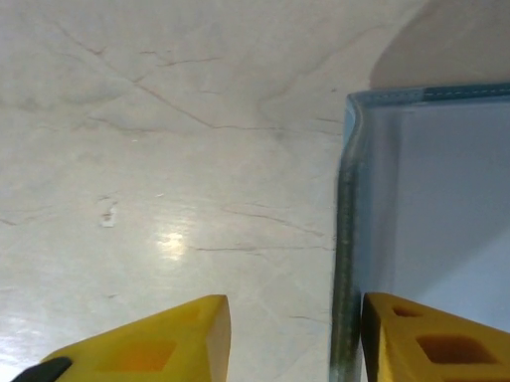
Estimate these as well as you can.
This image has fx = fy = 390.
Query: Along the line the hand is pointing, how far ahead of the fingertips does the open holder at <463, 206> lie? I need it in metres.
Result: 0.057
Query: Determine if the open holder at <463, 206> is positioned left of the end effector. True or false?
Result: false
